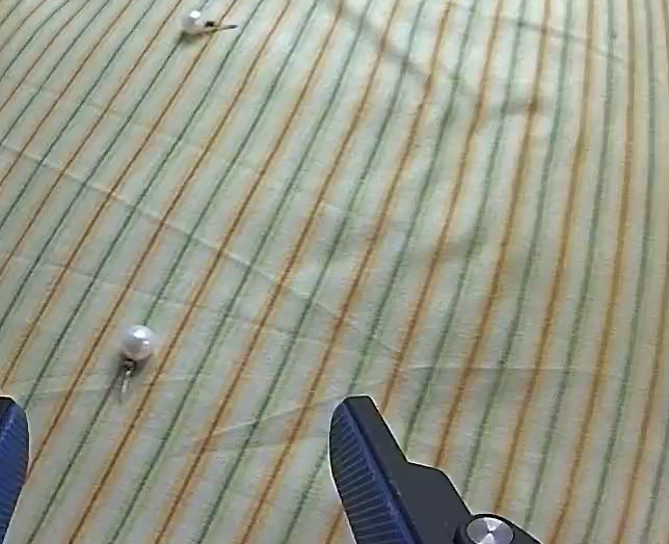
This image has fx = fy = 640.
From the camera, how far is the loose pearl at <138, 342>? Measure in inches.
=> 6.1
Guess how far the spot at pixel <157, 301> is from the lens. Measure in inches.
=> 6.5
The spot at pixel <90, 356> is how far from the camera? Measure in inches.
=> 6.2
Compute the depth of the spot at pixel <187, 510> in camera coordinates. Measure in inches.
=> 5.7
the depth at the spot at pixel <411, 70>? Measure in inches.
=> 8.0
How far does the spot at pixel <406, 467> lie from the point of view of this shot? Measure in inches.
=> 3.7
